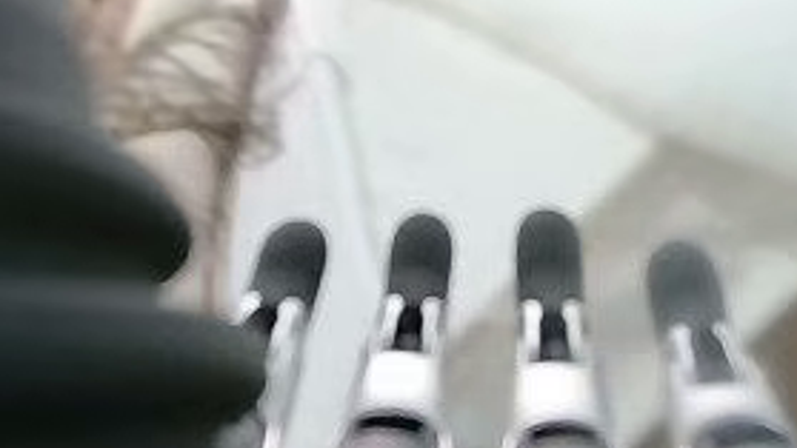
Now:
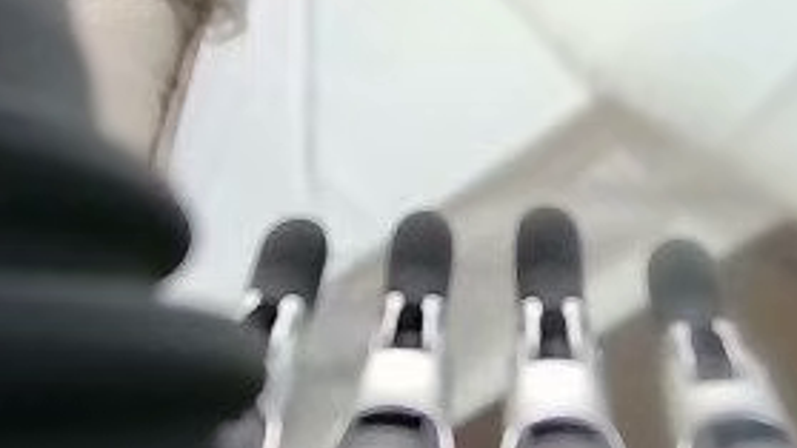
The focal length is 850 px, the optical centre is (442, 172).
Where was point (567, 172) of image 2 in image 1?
[636, 226]
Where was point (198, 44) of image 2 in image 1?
[236, 172]
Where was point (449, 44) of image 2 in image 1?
[497, 123]
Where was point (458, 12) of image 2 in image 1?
[500, 94]
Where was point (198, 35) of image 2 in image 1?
[235, 164]
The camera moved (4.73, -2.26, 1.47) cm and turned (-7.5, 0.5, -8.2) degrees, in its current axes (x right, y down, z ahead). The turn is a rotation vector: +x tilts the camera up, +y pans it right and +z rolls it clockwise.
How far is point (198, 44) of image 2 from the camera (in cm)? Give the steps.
Match in image 1: (236, 172)
Lens distortion: small
Corrected for the turn = (236, 172) rotated by (7.5, -0.5, 8.2) degrees = (236, 30)
Disparity in x = 236 - 198 = 38 px
Pixels from centre = 236 - 442 = -206 px
Depth = (focal length · move right - pixels from centre · move ahead) / disparity = (850 · 4.73 - (-206) · 1.47) / 38 = (4020.5 - (-302.82)) / 38 = 4323.32 / 38 = 113.8 cm
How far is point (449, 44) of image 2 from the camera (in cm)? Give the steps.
Match in image 1: (497, 123)
Lens distortion: small
Corrected for the turn = (497, 123) rotated by (7.5, -0.5, 8.2) degrees = (505, 18)
Disparity in x = 505 - 449 = 56 px
Pixels from centre = 505 - 442 = 63 px
Depth = (focal length · move right - pixels from centre · move ahead) / disparity = (850 · 4.73 - 63 · 1.47) / 56 = (4020.5 - 92.61) / 56 = 3927.89 / 56 = 70.1 cm
